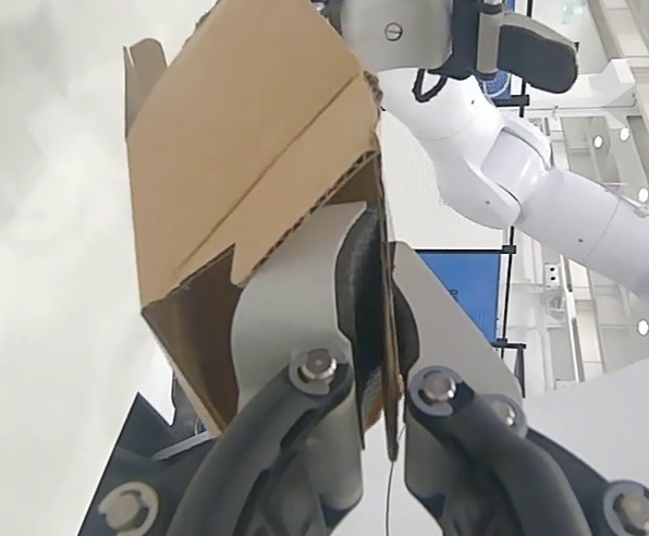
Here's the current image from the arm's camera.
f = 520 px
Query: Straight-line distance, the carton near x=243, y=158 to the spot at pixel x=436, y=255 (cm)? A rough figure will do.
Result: About 422 cm
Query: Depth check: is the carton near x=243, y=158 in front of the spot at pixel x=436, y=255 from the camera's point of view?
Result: Yes
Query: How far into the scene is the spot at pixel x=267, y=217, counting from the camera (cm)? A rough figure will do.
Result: About 11 cm
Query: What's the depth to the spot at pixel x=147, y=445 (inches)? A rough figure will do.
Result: About 35 in
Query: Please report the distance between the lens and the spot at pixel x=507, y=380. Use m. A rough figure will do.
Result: About 0.09 m
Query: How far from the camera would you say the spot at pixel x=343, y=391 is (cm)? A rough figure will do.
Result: About 9 cm
